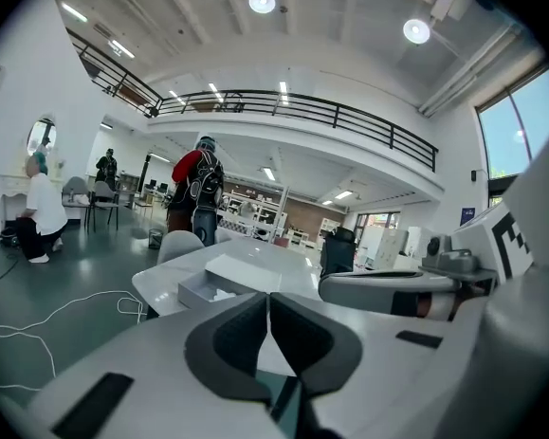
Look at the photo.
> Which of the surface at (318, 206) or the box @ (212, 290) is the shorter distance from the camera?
box @ (212, 290)
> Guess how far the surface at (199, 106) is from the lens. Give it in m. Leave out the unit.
3.045
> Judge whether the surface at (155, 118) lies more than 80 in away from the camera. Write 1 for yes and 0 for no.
1
